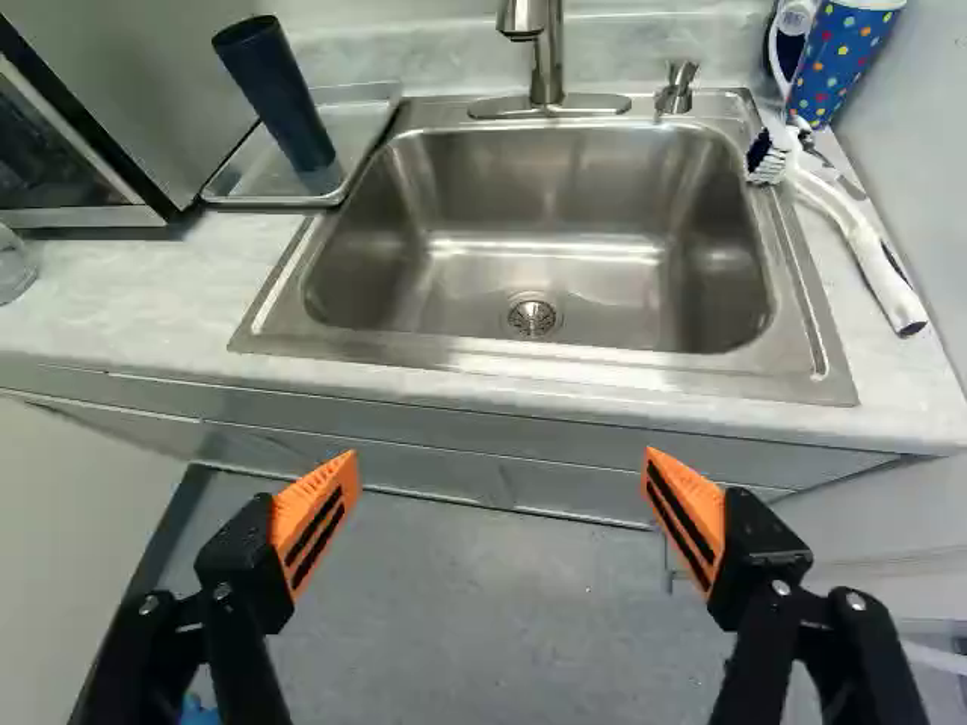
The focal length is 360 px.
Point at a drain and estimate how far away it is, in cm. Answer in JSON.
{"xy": [532, 314], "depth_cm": 66.0}
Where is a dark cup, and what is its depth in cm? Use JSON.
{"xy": [280, 98], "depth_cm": 46.9}
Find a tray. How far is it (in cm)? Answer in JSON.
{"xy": [272, 201], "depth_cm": 52.3}
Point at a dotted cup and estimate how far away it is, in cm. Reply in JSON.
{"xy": [839, 70], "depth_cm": 41.5}
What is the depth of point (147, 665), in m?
0.086
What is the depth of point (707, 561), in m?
0.124
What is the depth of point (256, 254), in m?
0.483
